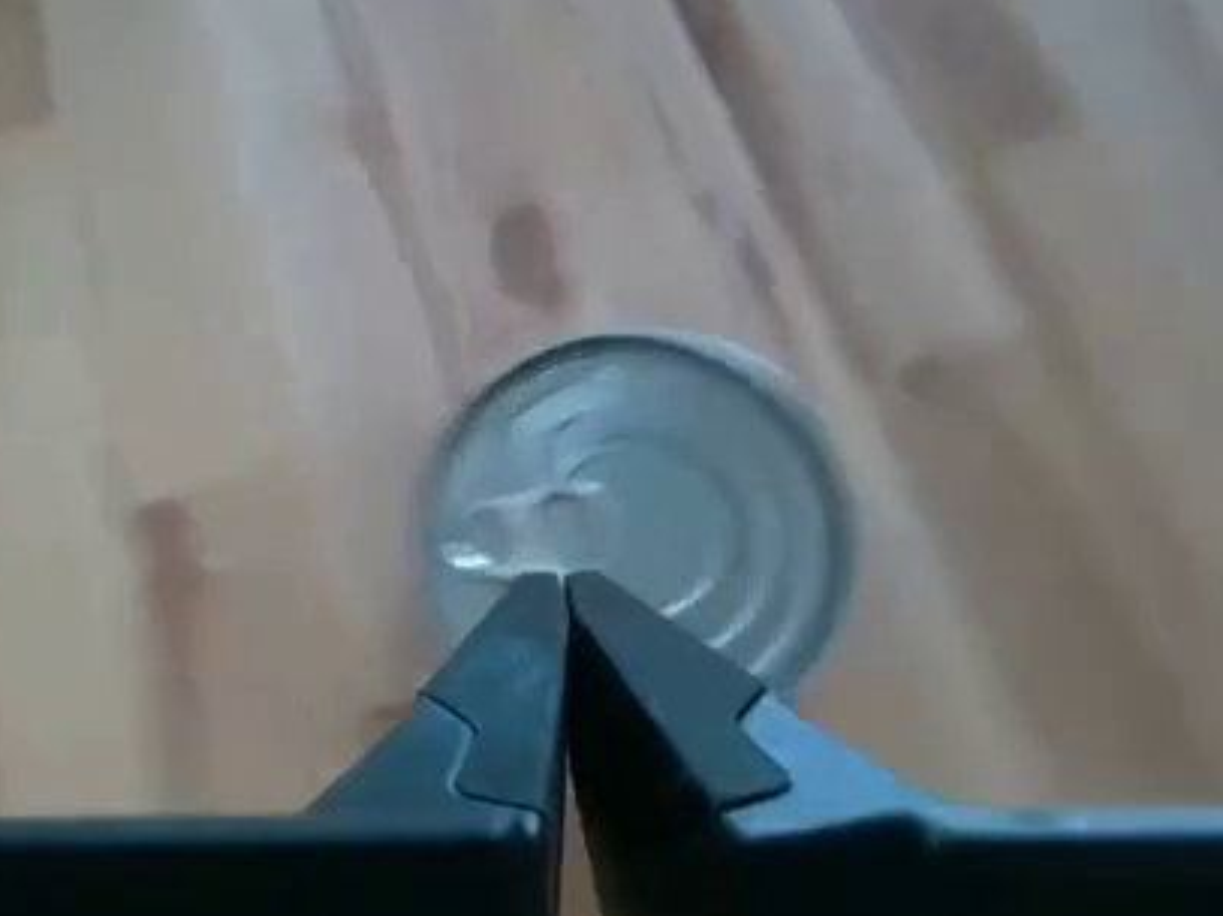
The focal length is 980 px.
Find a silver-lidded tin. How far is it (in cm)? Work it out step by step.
Position in the image: (631, 468)
Opposite edges: (430, 465), (853, 530)
Apparent size = √((853 − 430)² + (530 − 465)²) = 428 px
Real size ≈ 8.8 cm
Distance = focal length × real size ÷ apparent size = 980 × 8.8 ÷ 428 = 20.1 cm
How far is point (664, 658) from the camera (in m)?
0.081
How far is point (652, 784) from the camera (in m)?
0.070
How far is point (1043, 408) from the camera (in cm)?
22.9
